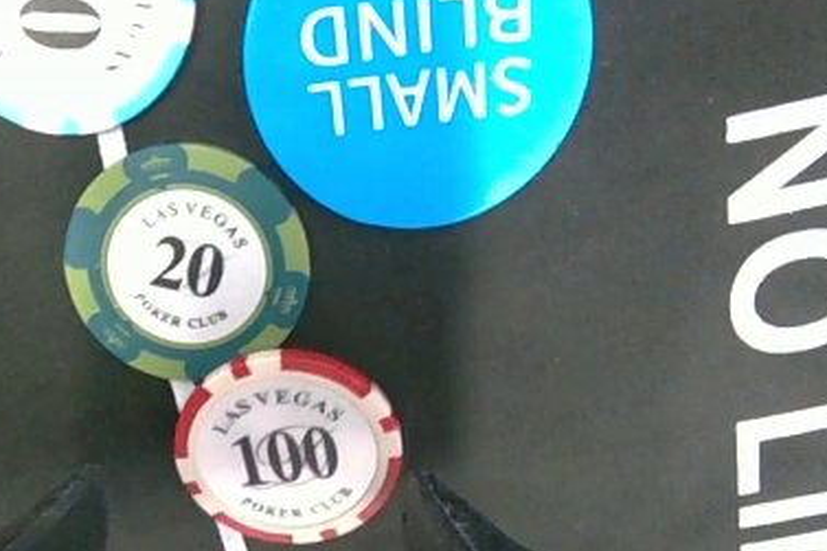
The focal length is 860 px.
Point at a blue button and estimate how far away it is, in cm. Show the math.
Location: (420, 45)
Edges: (244, 45), (593, 45)
Span in the image = 593 - 244 = 349 px
Actual span ~ 5.0 cm
Depth = focal length * actual span / span in the image = 860 * 5.0 / 349 = 12.3 cm
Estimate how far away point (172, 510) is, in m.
0.163
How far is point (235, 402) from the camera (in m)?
0.148
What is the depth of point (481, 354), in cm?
14.7
